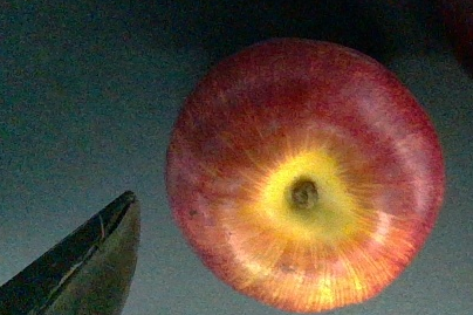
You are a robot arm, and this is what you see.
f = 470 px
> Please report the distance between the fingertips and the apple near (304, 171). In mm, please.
About 17mm.
